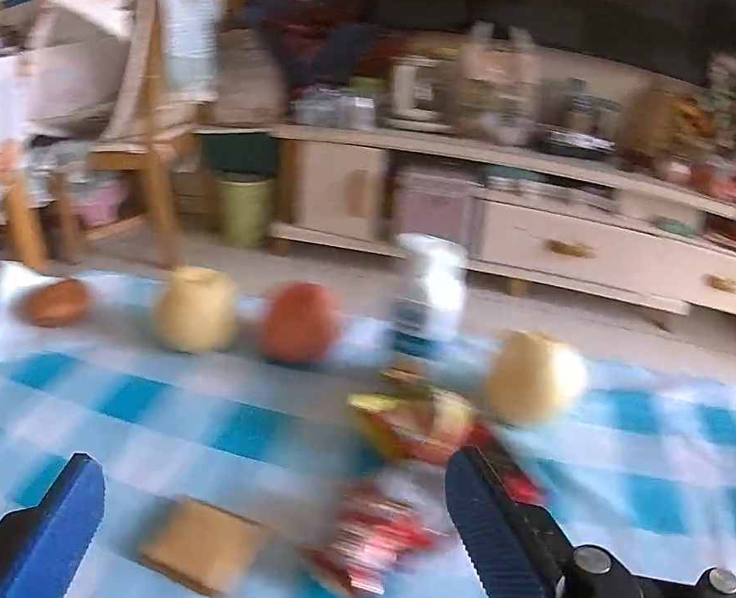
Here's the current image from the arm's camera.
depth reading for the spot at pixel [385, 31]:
1.47 meters.
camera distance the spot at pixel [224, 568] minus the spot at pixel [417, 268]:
-0.11 meters.
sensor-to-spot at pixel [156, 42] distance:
1.19 meters.
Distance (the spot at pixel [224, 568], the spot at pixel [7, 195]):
1.47 meters.
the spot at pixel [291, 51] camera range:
1.37 meters.
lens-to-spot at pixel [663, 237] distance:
1.30 meters.
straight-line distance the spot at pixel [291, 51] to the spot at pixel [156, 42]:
0.40 meters.
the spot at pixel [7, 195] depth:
1.22 meters.
